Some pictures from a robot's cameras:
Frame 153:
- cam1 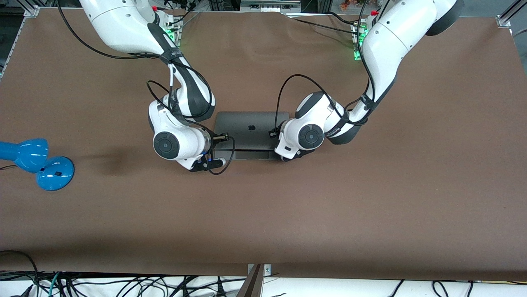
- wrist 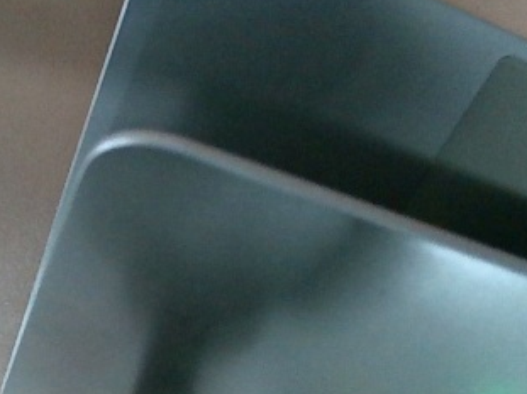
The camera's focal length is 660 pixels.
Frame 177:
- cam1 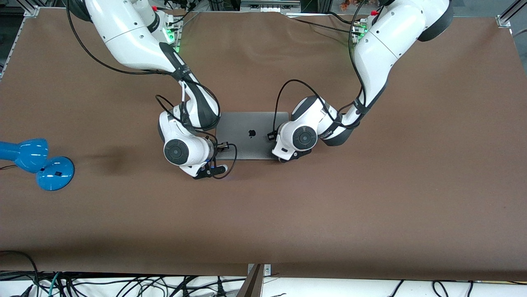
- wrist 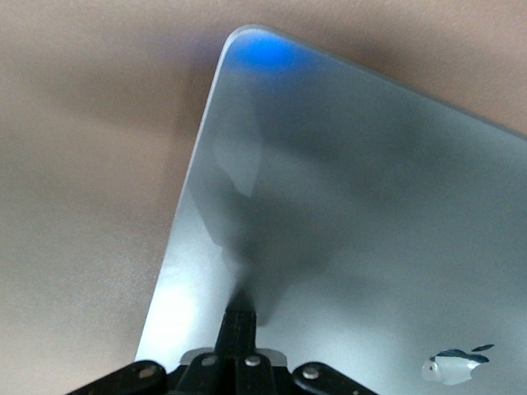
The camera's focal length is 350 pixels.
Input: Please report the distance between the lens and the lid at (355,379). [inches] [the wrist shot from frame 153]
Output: It's 6.7in away.
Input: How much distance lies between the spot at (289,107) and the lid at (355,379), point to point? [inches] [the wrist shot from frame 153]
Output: Around 2.8in.
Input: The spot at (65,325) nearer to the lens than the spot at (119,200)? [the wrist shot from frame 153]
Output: no
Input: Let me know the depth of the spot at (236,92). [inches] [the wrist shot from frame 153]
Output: It's about 6.2in away.
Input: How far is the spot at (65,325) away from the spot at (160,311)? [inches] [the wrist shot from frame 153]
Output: Approximately 1.0in.
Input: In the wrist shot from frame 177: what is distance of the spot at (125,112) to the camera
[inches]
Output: I'd say 4.6in.
